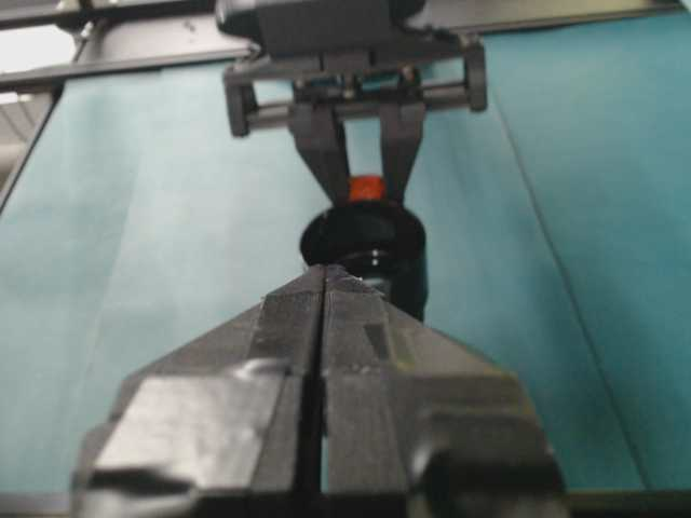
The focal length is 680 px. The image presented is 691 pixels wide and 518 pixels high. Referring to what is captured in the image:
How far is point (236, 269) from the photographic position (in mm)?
516

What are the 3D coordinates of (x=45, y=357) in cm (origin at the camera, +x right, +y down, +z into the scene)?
(-21.8, 4.7, 46.7)

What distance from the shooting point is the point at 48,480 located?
396 mm

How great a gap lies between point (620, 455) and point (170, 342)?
11.72 inches

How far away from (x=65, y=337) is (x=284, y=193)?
21.3cm

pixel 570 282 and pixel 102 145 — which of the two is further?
pixel 102 145

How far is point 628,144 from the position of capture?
0.595 metres

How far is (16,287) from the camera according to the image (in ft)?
1.719

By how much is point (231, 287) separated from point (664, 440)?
0.307 metres

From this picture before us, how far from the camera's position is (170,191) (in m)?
0.599

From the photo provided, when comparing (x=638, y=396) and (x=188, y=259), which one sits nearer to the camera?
(x=638, y=396)

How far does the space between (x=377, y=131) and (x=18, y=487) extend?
426 mm

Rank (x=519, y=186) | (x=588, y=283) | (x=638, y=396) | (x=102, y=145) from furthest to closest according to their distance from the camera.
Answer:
1. (x=102, y=145)
2. (x=519, y=186)
3. (x=588, y=283)
4. (x=638, y=396)

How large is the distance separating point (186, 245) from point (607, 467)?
1.152 ft

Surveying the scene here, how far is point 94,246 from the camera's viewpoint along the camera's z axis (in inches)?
21.75

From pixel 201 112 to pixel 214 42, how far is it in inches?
6.69

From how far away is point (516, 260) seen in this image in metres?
0.498

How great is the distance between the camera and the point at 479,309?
1.524ft

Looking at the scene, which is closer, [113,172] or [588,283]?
[588,283]

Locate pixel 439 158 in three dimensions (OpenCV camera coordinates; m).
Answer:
(0.072, -0.118, 0.601)

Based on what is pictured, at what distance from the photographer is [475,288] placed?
1.573 ft

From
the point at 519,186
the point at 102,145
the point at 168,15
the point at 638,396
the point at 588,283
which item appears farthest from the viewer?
the point at 168,15

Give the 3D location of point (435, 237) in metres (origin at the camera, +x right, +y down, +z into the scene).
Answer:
(0.059, -0.041, 0.524)
